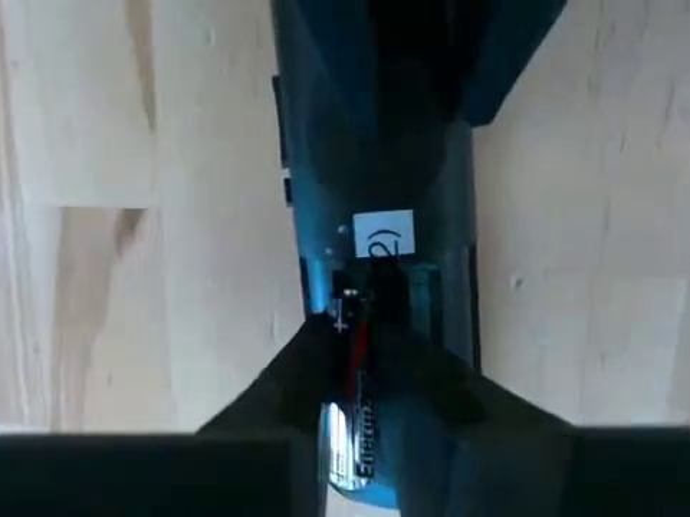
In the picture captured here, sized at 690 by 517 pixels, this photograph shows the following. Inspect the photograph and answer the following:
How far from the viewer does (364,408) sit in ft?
0.307

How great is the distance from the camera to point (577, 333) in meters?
0.121

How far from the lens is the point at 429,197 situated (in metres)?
0.093

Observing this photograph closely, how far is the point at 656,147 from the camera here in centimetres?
11.3

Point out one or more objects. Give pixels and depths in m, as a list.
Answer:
- battery (351, 422): 0.094 m

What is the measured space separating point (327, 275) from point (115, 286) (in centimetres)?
6.9

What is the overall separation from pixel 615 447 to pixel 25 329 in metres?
0.153

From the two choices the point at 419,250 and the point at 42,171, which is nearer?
the point at 419,250

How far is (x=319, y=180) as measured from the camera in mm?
94

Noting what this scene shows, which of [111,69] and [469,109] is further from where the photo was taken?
[111,69]

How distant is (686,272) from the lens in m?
0.117

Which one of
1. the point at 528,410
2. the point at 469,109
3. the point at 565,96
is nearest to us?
the point at 528,410

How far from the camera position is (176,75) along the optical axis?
117 mm

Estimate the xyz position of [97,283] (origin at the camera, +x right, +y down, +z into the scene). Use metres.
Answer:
(-0.072, 0.007, 0.129)

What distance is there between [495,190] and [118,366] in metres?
0.116

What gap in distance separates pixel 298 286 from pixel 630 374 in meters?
0.086

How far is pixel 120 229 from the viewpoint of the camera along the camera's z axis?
126mm

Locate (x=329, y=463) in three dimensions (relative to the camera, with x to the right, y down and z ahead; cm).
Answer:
(-0.3, 4.3, 9.7)
